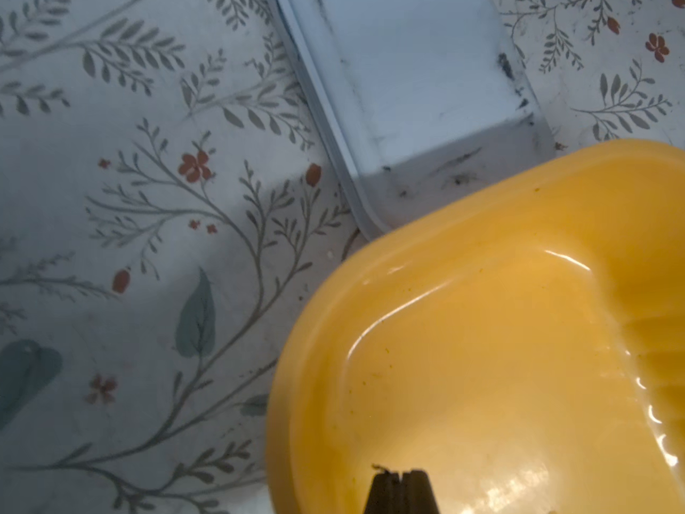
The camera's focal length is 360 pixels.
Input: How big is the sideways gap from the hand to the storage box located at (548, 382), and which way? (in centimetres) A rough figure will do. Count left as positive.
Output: -7
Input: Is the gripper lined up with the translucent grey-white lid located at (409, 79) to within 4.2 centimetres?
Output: no
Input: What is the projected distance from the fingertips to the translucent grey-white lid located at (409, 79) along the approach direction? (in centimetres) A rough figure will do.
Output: 10
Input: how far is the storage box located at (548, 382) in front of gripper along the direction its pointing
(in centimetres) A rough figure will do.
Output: 6
